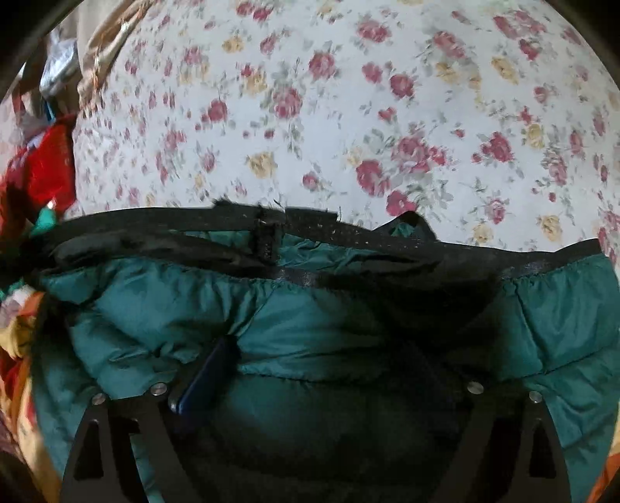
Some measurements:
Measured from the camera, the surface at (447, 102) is 12.3 centimetres away.
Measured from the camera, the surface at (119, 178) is 27.4 centimetres away.
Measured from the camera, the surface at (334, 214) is 17.5 centimetres away.
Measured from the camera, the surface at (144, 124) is 23.1 centimetres away.
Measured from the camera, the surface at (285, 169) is 17.9 centimetres away.
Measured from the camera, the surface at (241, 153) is 18.7 centimetres away.
